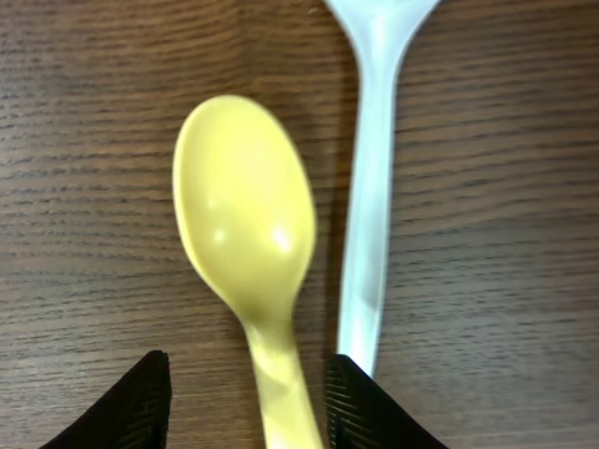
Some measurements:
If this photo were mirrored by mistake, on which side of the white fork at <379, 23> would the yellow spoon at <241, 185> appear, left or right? right
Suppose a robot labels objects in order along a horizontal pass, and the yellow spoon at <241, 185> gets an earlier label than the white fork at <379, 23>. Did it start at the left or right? left
